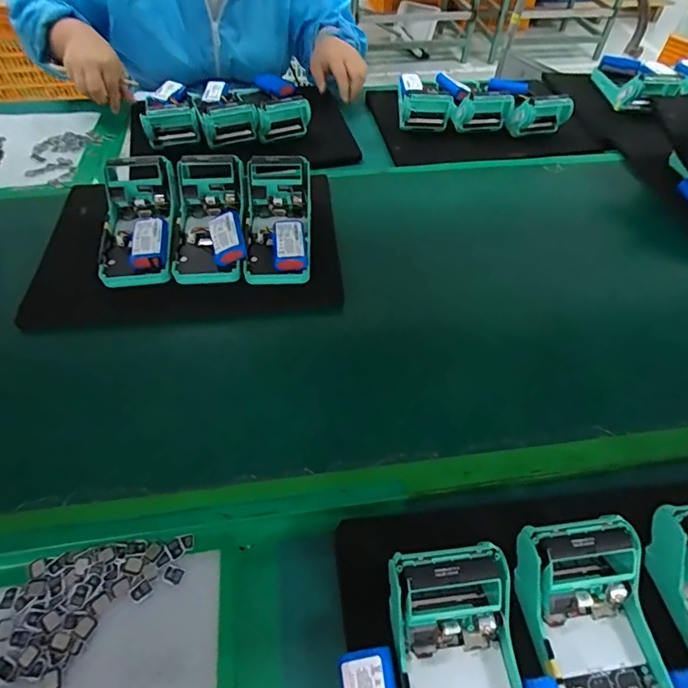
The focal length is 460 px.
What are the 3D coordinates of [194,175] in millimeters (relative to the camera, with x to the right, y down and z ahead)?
(-187, -212, 574)

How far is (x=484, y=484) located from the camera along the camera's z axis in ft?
1.302

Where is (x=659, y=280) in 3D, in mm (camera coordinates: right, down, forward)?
(395, -80, 572)

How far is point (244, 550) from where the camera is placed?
0.366 m

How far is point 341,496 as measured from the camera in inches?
15.09

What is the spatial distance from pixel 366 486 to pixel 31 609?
26.2 cm

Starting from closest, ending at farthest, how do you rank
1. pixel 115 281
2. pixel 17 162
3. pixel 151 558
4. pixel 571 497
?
pixel 151 558, pixel 571 497, pixel 115 281, pixel 17 162

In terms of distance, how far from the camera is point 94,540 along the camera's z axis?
14.07 inches

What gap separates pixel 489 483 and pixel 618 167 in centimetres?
58.1

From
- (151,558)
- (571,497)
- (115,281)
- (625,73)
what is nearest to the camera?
(151,558)

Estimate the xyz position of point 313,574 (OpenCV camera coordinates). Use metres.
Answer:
(-0.024, 0.180, 0.358)

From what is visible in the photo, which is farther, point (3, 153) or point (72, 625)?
point (3, 153)

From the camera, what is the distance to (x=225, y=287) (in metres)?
0.514

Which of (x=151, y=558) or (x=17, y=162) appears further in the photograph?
(x=17, y=162)

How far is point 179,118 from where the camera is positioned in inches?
26.14

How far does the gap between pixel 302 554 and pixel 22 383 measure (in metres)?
0.615

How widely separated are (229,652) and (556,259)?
53.9 centimetres

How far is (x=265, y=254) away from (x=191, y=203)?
0.405 feet

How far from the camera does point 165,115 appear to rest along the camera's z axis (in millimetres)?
644

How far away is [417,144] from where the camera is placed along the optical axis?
29.93 inches

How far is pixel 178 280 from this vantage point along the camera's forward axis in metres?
0.504

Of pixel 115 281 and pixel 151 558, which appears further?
pixel 115 281

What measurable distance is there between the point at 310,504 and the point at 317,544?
31 mm
